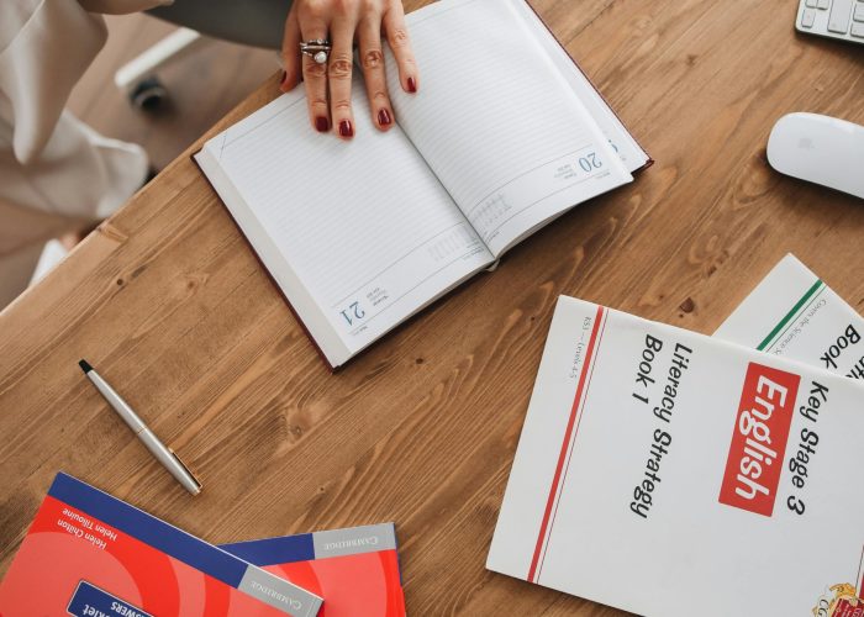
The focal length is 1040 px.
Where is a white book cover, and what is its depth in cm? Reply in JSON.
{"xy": [799, 321], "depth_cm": 80.7}
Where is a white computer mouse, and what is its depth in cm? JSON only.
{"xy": [820, 151], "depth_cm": 81.9}
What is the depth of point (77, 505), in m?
0.793
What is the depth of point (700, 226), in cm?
83.0
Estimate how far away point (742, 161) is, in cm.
83.9
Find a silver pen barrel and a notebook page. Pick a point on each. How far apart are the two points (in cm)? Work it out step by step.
Silver pen barrel: pixel (143, 432), depth ≈ 79.8 cm
Notebook page: pixel (343, 217), depth ≈ 81.2 cm
Offset across the image ≈ 22.4 cm
Depth offset = 81.2 - 79.8 = 1.4 cm
Total distance = sqrt(offset across the image^2 + depth offset^2) = sqrt(22.4^2 + 1.4^2) = 22.4 cm
